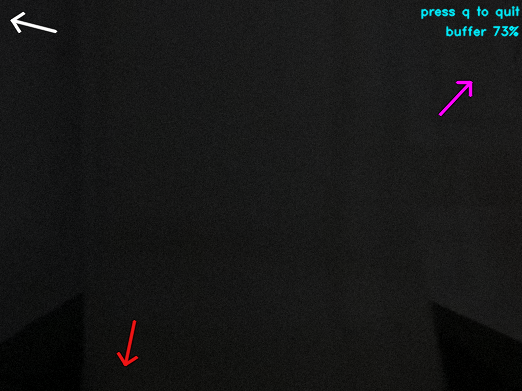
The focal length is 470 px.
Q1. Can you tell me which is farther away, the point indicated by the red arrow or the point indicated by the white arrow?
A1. point indicated by the white arrow

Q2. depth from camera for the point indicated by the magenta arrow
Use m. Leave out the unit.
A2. 0.162

